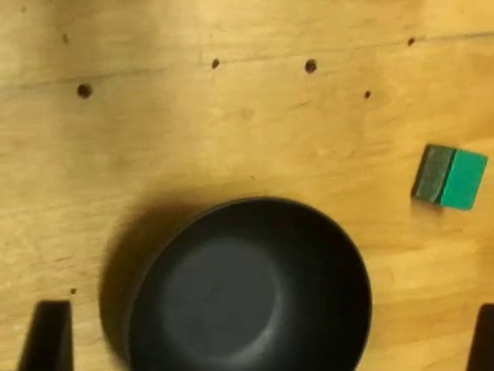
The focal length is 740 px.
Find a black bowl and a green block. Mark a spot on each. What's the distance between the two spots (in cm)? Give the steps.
Black bowl: pixel (219, 305), depth ≈ 52.2 cm
Green block: pixel (450, 176), depth ≈ 51.9 cm
Offset across the image ≈ 18.6 cm
Depth offset = 52.2 - 51.9 = 0.3 cm
Total distance = √(offset across the image² + depth offset²) = √(18.6² + 0.3²) = 18.6 cm
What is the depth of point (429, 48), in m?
0.515
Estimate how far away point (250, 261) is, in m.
0.514
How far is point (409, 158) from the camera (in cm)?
53.0
